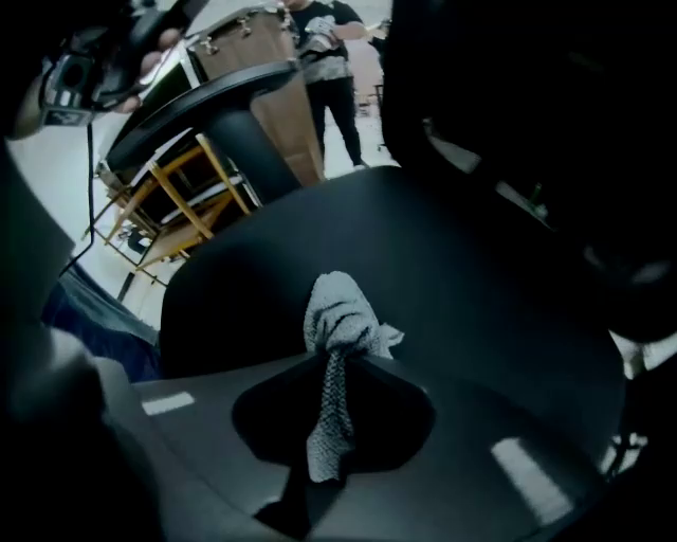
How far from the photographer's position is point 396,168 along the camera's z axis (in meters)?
0.234

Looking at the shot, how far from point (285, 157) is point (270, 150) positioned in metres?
0.506

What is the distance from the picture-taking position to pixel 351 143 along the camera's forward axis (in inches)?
41.75

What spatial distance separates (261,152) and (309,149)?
505 millimetres

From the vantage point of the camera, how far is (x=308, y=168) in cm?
60.5

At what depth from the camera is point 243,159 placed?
0.169 meters

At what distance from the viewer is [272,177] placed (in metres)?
0.204

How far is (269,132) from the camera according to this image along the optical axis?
1.504 ft

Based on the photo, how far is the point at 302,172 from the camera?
61.6 centimetres

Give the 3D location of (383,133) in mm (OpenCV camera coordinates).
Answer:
(77, -241, 227)

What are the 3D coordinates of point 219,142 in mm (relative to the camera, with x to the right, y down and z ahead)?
(-152, -162, 140)

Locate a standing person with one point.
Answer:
[323,52]

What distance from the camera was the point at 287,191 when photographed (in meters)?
0.228

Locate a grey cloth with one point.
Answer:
[339, 317]

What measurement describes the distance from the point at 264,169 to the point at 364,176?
0.144 m
